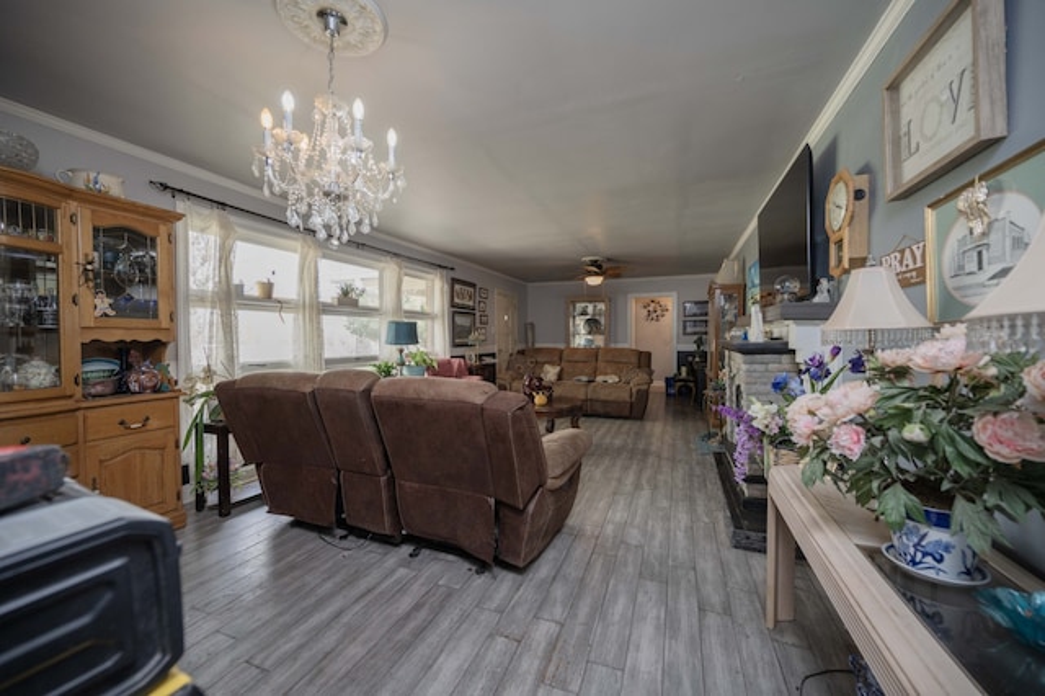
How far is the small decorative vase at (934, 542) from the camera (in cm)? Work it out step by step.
Endpoints: (883, 553), (976, 553)
Actual span ≈ 20.4 cm
Span in the image = 976 - 883 = 93 px
Focal length ≈ 390 px
Depth = focal length · actual span / span in the image = 390 · 20.4 / 93 = 85.5 cm
